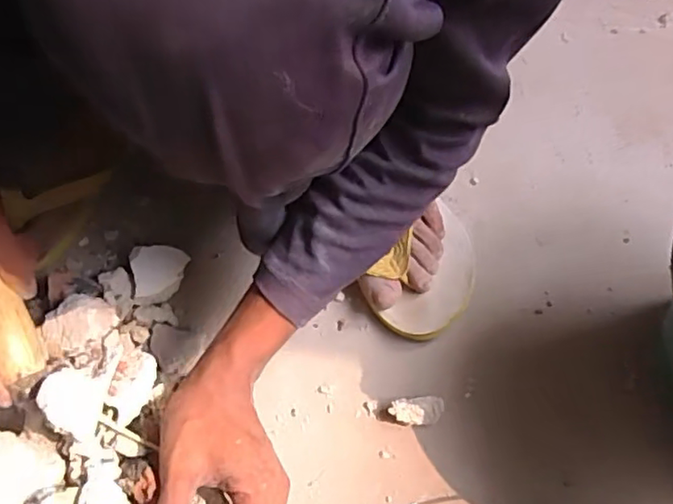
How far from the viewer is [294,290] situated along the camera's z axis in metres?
0.360

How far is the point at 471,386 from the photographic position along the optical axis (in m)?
0.489

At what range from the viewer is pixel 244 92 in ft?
0.551

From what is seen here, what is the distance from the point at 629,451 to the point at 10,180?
0.526m

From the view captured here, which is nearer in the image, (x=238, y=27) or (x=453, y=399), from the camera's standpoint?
(x=238, y=27)

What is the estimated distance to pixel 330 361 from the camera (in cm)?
49.2

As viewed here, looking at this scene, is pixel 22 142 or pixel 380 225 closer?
pixel 380 225

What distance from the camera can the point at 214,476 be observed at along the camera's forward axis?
12.83 inches

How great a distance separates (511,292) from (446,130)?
0.708 ft

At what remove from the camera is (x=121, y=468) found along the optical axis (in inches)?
13.48

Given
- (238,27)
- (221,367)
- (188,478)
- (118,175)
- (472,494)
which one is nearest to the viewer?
(238,27)

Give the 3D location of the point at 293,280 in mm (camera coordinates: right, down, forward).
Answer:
(-26, 17, 361)

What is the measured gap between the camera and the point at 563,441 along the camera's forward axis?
0.471 m

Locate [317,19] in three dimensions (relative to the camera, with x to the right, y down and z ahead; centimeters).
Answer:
(-0.5, -6.2, 16.2)

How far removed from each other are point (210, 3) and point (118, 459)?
0.924 feet

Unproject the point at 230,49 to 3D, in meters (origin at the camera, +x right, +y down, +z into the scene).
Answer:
(-0.028, -0.054, 0.159)

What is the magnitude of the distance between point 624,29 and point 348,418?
47.6 cm

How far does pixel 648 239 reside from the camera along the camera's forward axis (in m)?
0.536

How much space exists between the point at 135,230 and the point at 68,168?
7.8cm

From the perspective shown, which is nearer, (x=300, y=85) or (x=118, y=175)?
(x=300, y=85)

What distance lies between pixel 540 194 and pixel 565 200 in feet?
0.070

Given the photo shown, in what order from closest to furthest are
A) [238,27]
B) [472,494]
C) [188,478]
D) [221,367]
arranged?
[238,27]
[188,478]
[221,367]
[472,494]

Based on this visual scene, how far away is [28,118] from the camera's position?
1.611ft
